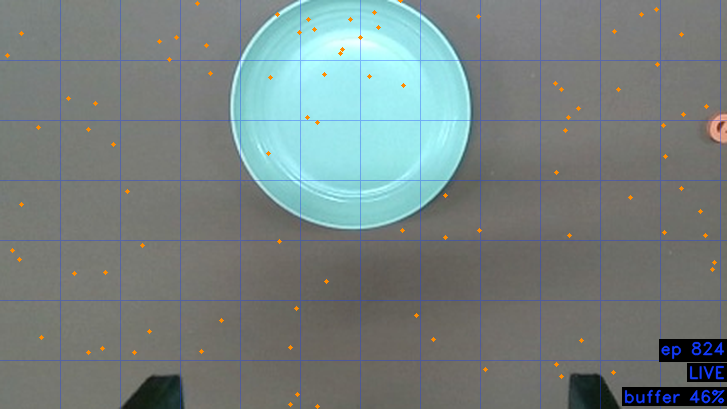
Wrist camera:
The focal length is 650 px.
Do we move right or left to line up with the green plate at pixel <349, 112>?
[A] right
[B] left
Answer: B
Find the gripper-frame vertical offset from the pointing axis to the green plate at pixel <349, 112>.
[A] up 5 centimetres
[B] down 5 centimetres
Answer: A
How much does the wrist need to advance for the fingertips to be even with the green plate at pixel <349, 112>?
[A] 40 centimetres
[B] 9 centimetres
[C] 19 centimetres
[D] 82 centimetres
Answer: A
